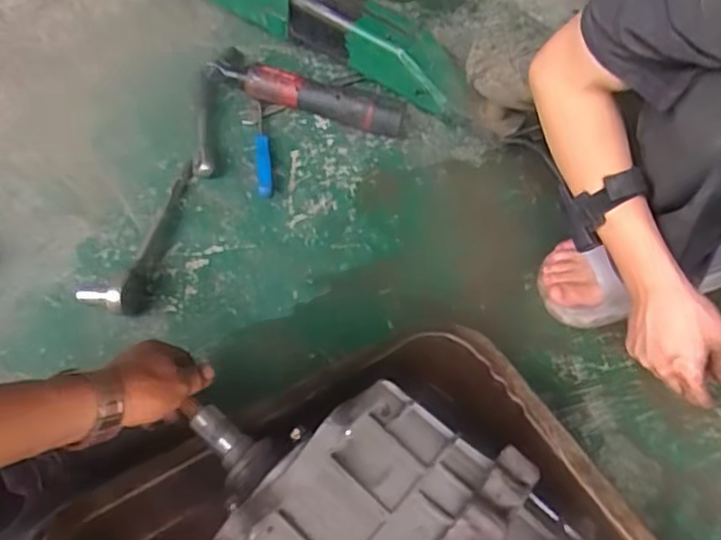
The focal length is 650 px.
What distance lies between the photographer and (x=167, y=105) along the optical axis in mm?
915

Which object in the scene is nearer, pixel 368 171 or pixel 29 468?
pixel 29 468

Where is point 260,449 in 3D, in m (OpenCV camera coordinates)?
(-0.080, 0.144, 0.523)

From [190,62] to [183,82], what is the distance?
29 mm

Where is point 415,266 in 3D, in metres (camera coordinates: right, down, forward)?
(0.068, -0.004, 0.799)

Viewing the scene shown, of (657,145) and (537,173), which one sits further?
(537,173)

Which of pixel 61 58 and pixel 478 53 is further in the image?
pixel 61 58

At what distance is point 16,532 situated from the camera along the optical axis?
54.5 centimetres

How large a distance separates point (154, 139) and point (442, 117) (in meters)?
0.393

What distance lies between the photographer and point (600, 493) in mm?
557

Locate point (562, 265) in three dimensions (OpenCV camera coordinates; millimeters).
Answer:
(241, -5, 772)

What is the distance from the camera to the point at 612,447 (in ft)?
2.260

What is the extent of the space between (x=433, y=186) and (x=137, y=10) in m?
0.561

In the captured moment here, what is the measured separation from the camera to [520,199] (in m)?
0.863

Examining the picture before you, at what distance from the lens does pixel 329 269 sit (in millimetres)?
776

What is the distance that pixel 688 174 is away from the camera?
0.510m

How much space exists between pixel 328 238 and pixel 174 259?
0.609 ft

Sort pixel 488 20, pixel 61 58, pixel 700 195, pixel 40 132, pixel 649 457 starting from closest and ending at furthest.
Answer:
1. pixel 700 195
2. pixel 649 457
3. pixel 40 132
4. pixel 61 58
5. pixel 488 20

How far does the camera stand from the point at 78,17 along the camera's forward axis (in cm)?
99.5

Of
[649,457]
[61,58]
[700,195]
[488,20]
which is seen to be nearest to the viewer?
[700,195]

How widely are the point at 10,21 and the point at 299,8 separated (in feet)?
1.448

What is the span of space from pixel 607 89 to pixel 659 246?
0.143 metres

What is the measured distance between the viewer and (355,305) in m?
0.758
